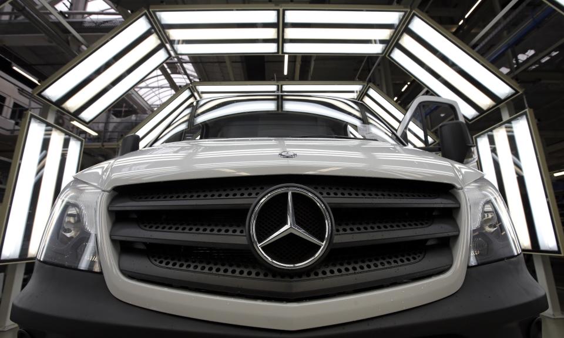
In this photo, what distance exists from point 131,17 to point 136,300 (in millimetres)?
3867

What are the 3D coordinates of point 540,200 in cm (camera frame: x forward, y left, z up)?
(373, -322, -39)

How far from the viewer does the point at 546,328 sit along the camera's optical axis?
3357mm

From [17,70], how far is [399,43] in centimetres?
1006

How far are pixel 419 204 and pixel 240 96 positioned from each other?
1874 mm

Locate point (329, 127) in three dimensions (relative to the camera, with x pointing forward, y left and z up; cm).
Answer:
(235, -38, 33)

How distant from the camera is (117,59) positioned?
403cm

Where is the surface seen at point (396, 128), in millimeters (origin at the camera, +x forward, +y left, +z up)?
(2529, -970, 342)

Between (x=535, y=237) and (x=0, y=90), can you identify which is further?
(x=0, y=90)

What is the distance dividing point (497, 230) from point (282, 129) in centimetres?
150

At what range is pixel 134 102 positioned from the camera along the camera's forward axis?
14.1 meters

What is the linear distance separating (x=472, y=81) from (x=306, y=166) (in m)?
4.09

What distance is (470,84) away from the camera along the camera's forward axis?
163 inches

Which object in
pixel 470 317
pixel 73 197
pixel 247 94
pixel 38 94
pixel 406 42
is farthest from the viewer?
pixel 406 42

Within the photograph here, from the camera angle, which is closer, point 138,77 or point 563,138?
point 138,77

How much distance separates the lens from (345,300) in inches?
39.0

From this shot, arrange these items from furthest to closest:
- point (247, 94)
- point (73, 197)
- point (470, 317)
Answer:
point (247, 94)
point (73, 197)
point (470, 317)

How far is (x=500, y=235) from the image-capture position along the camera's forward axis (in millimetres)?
1226

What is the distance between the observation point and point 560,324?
355 centimetres

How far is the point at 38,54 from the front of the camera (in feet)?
35.0

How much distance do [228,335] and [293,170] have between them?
1.89 feet

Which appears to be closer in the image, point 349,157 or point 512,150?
point 349,157

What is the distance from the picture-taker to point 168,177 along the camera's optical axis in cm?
115
